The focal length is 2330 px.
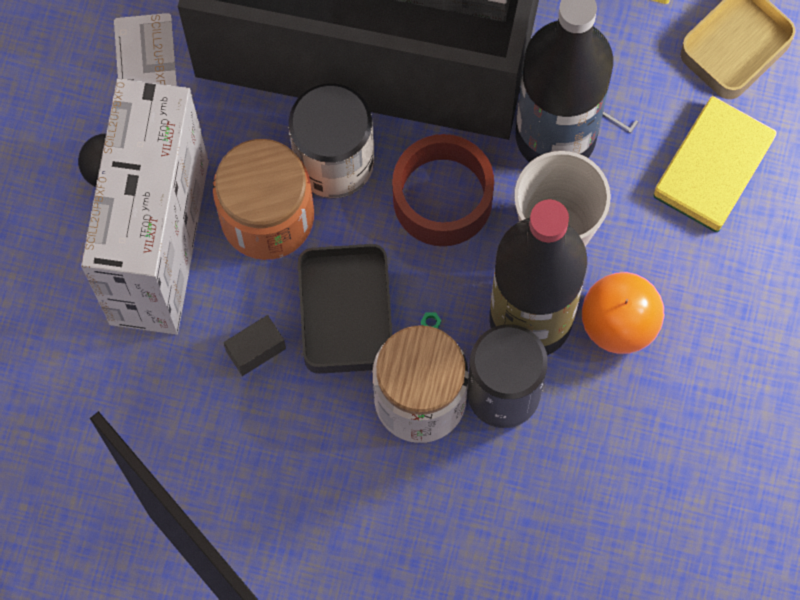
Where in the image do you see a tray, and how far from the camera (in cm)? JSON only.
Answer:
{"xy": [737, 44], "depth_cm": 218.5}

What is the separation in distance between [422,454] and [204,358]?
0.216 meters

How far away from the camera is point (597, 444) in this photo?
2086 mm

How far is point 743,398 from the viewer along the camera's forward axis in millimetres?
2097

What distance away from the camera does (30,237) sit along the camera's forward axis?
7.025 feet

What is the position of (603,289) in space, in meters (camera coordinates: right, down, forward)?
(0.180, -0.009, 2.062)

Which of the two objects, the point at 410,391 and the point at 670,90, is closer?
the point at 410,391

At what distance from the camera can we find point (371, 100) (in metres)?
2.141

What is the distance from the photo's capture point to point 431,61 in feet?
6.613

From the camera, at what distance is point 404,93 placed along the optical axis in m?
2.105

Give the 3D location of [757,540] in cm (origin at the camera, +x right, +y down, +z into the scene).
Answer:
(31.6, 21.3, 206.2)

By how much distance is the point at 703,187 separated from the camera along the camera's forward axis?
2124mm

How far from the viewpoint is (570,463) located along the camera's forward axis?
6.829 feet

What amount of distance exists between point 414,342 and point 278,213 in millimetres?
169

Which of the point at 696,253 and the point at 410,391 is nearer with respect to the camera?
the point at 410,391

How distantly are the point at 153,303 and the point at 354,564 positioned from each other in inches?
11.46

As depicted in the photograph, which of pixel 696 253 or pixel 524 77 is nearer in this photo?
pixel 524 77

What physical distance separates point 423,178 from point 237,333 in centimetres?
23.1
